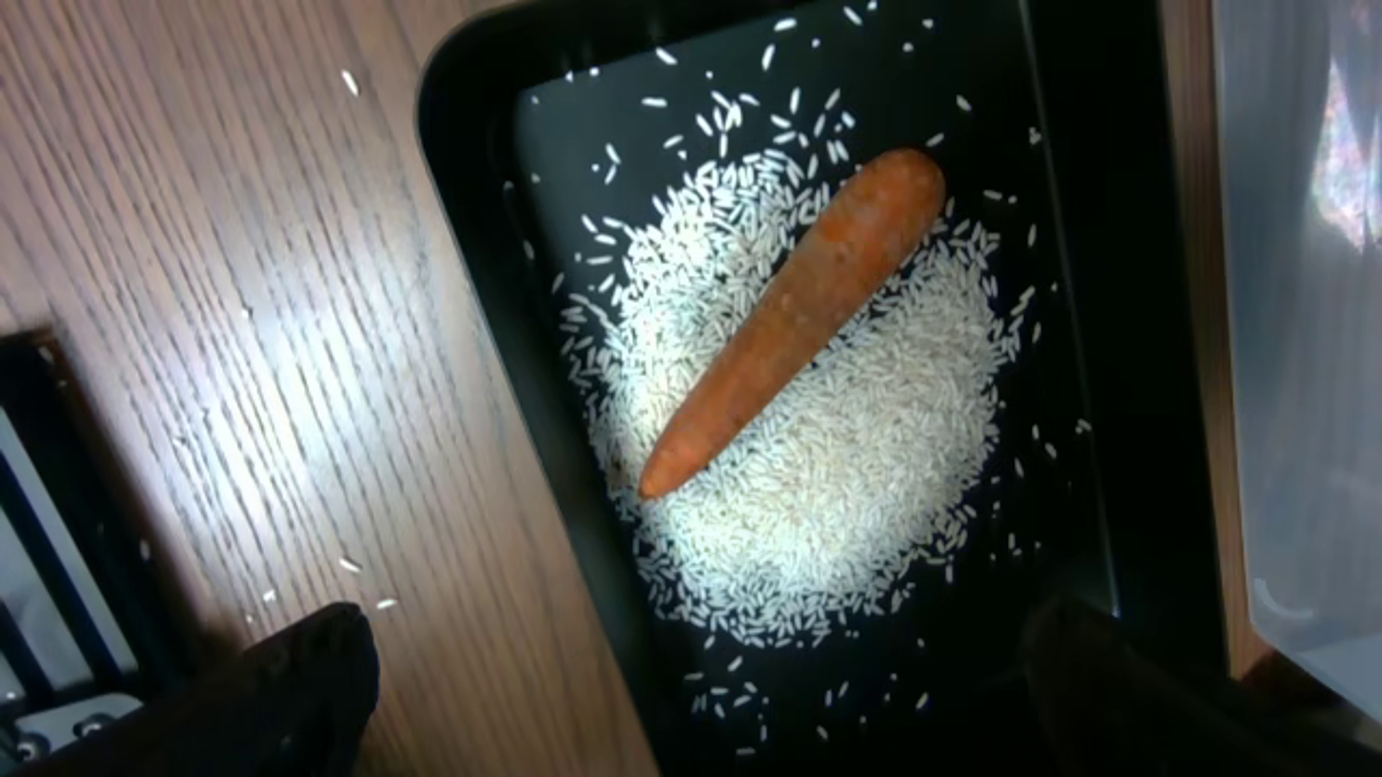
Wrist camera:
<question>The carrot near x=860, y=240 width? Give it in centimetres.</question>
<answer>About 2 cm.</answer>
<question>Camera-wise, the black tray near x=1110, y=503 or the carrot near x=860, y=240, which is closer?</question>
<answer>The carrot.</answer>
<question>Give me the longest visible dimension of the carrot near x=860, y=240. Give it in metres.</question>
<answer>About 0.13 m.</answer>
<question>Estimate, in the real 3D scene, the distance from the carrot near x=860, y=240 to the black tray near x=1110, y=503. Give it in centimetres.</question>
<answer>About 15 cm.</answer>
